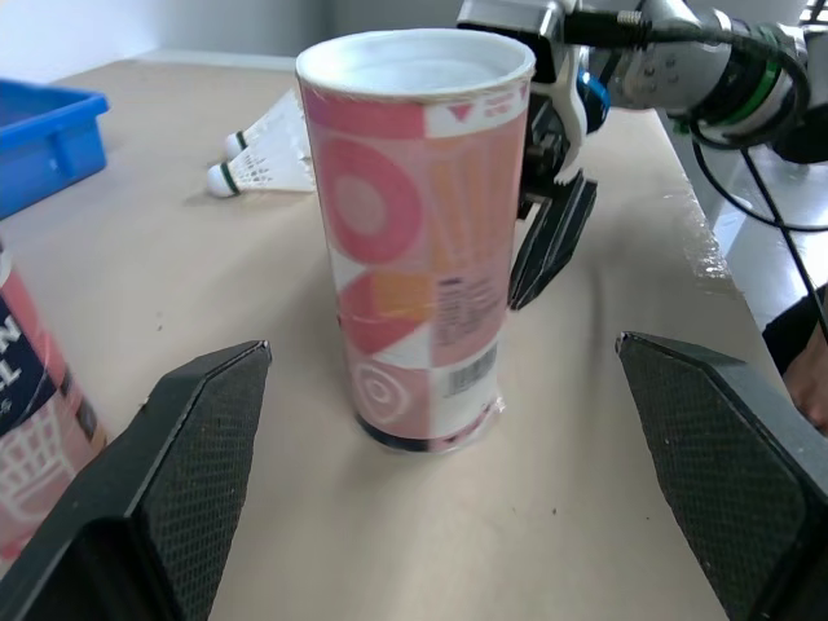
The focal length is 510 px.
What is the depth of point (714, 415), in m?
0.071
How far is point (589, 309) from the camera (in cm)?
27.7
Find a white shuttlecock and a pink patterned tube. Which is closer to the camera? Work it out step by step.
White shuttlecock: pixel (286, 113), depth ≈ 44.0 cm
Pink patterned tube: pixel (415, 113), depth ≈ 12.4 cm
Comparison: 12.4 < 44.0
Closer to the camera: pink patterned tube
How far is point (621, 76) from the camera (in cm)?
28.5
